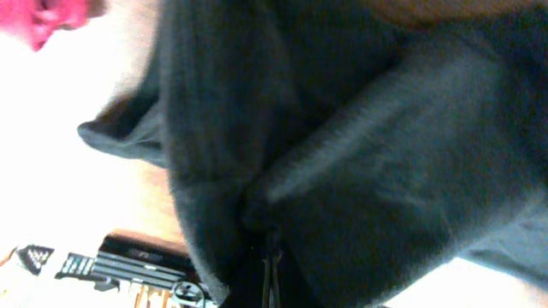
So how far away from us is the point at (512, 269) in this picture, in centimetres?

34.6

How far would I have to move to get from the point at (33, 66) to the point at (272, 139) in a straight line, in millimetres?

175

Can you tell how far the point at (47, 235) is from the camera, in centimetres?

32.4

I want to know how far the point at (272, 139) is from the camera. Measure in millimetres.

197

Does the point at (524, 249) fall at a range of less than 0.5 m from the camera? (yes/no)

Yes.

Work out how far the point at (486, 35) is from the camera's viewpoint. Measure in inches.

7.0

